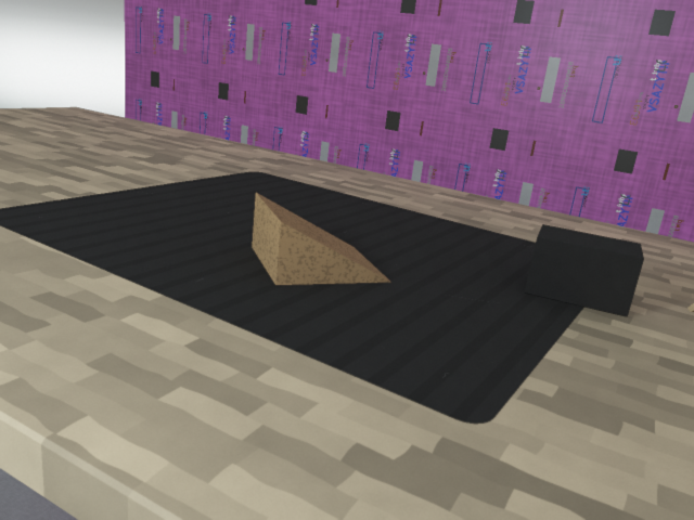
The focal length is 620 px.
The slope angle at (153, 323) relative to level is 0°.
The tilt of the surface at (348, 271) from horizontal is 90°.
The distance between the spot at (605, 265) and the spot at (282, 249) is 0.230 meters.
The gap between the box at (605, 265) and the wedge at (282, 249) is 0.102 meters.
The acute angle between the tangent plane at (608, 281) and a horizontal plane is 90°.
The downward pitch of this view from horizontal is 19°.
